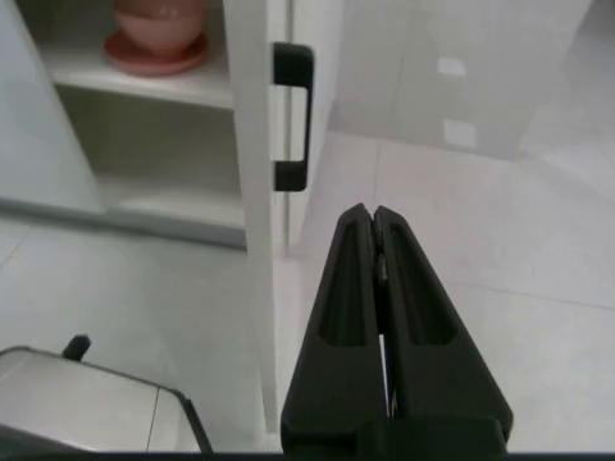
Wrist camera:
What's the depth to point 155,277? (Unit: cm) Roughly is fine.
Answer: Estimated at 93 centimeters.
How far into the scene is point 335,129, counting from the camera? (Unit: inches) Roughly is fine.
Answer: Point 335,129 sits about 52 inches away.
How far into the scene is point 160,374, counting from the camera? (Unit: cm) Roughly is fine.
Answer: Looks like 80 centimeters.
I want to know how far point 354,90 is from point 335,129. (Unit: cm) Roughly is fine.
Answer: They're about 14 centimeters apart.
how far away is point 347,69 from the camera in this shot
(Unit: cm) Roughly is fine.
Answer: 119 centimeters or so.
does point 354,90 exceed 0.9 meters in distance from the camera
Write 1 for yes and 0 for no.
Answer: 1
